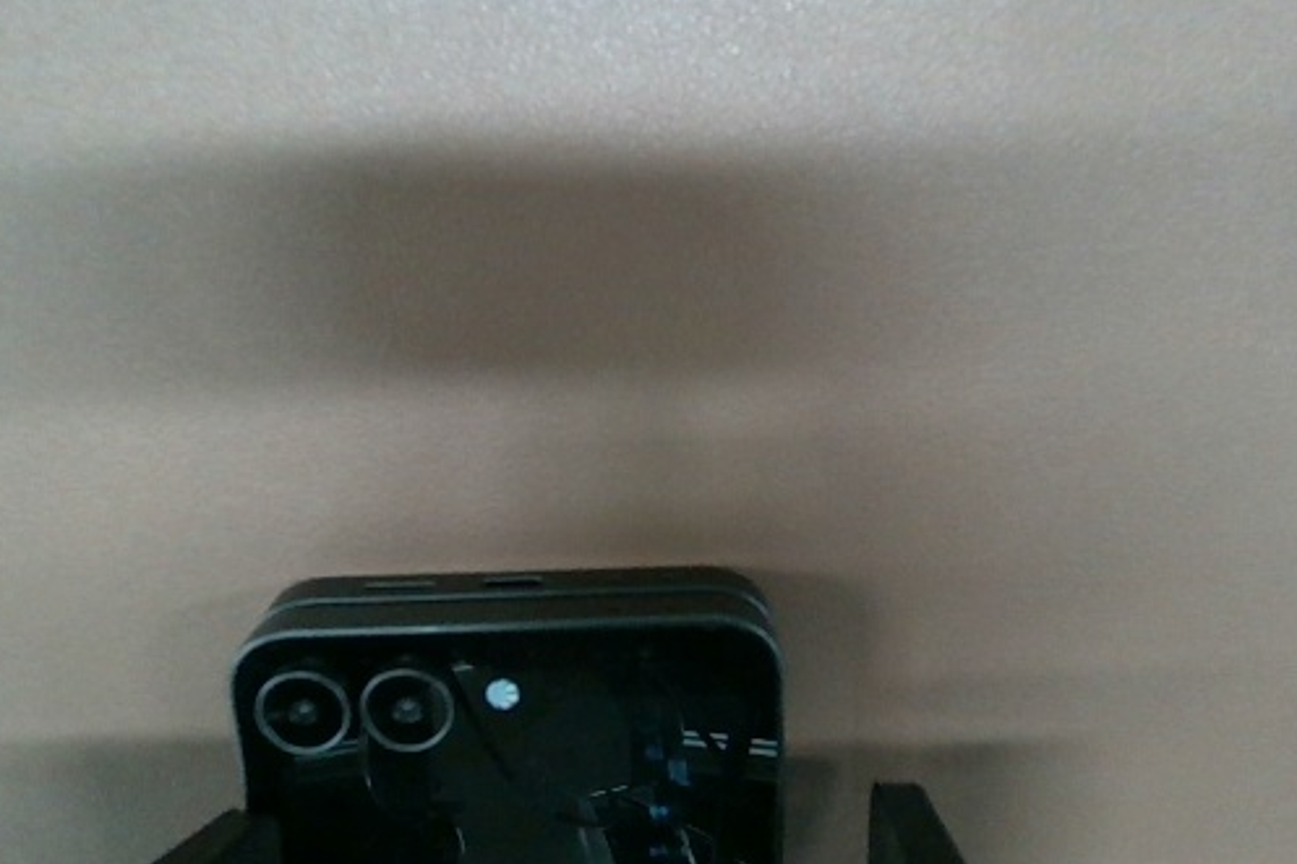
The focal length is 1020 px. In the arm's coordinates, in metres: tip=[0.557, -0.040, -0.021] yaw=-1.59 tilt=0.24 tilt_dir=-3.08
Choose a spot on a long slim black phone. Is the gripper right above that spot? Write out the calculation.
Long slim black phone: pixel (515, 773)
Where the gripper would land: (573, 803)
Error right in the image ≈ -0.005 m
Error up in the image ≈ 0.025 m
Image right, in the arm's axes = (cos(yaw), sin(yaw)) = (cos(-1.59), sin(-1.59)) = (-0.019, -1.000)
Image up, in the arm's axes = (-sin(yaw), cos(yaw)) = (1.000, -0.019)
Move = error right × image right + error up × image up = -0.005 × (-0.019, -1.000) + 0.025 × (1.000, -0.019) = (0.025, 0.005) m
Target = tip + move = (0.557, -0.040) + (0.025, 0.005) = (0.582, -0.035) m
Distance to move = √(0.025² + 0.005²) = 0.025 m
Lined up (within 0.02 m)? 0.025 ≥ 0.02, so no
